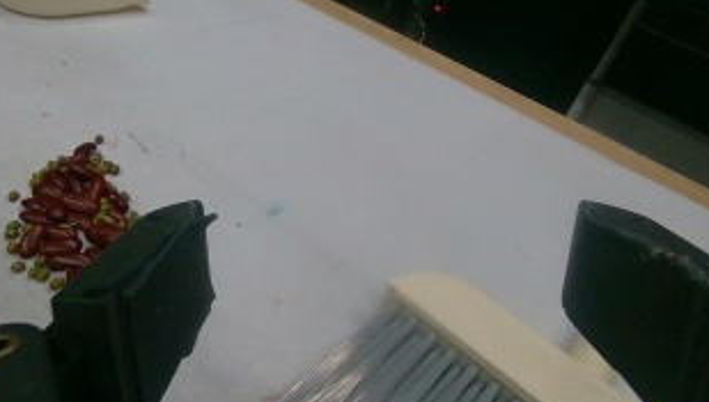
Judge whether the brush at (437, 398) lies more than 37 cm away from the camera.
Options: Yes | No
No
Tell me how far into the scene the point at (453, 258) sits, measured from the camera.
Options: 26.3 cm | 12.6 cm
26.3 cm
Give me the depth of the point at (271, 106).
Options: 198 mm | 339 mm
339 mm
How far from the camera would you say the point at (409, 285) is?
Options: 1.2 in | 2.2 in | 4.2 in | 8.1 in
8.1 in
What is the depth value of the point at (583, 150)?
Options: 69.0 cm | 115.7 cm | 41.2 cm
41.2 cm
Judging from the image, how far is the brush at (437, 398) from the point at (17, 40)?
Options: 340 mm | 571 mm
340 mm
